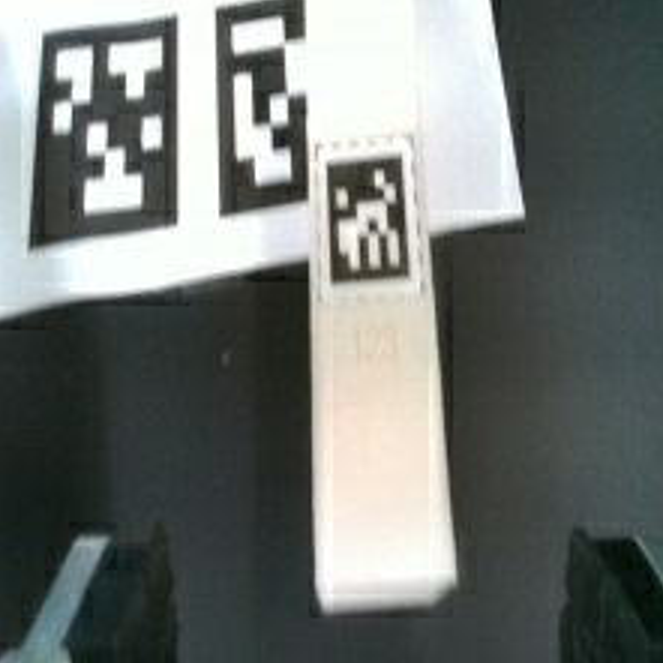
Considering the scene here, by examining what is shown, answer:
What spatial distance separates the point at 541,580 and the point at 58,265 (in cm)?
15.4

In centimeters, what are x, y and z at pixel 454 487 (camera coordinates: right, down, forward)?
(3.5, 2.5, 13.5)

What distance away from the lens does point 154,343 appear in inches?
5.77

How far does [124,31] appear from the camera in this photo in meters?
0.171

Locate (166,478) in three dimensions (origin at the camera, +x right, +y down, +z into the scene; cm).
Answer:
(-4.8, 2.4, 13.8)

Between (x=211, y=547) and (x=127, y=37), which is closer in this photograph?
(x=211, y=547)

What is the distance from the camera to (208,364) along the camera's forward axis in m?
0.145

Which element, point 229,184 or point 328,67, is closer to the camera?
point 328,67

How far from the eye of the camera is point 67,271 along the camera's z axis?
152 millimetres

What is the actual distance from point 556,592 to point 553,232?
63 mm

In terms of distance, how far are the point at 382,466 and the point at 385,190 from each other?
1.60 inches

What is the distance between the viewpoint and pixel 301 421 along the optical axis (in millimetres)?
140

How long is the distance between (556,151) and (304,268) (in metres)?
0.086

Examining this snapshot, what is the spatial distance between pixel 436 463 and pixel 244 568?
58 mm

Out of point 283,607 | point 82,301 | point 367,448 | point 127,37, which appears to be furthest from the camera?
point 127,37

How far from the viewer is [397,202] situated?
121 millimetres

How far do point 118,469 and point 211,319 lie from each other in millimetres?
36

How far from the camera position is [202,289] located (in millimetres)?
150

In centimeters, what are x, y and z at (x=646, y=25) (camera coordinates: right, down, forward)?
(11.2, -6.1, 16.6)

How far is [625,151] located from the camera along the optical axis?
156 millimetres

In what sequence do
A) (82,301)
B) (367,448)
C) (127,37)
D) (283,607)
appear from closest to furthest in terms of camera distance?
1. (367,448)
2. (283,607)
3. (82,301)
4. (127,37)

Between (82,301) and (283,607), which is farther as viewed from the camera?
(82,301)

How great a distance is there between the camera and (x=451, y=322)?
145mm
